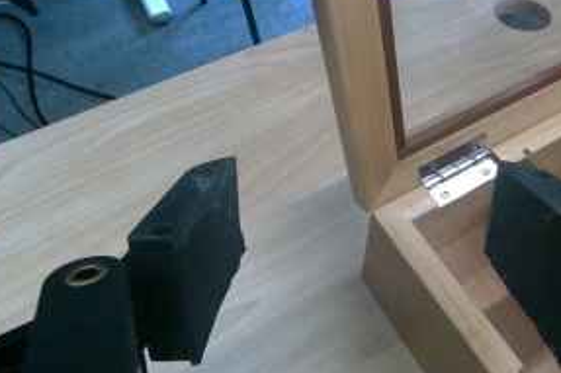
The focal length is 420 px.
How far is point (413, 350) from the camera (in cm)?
21.3
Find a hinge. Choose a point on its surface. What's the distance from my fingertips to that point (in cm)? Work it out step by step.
Where the fingertips would meet: at (365, 200), depth ≈ 11.2 cm
Hinge: at (458, 170), depth ≈ 19.1 cm
Forward = object depth - fingertip depth = 19.1 - 11.2 = 7.9 cm
Right of the fingertips ≈ 5.0 cm
Down from the fingertips ≈ -0.9 cm
Total distance = √(forward² + right² + down²) = √(7.9² + 5.0² + (-0.9)²) = 9.4 cm
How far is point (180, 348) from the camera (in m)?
0.074
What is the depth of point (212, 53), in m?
1.235
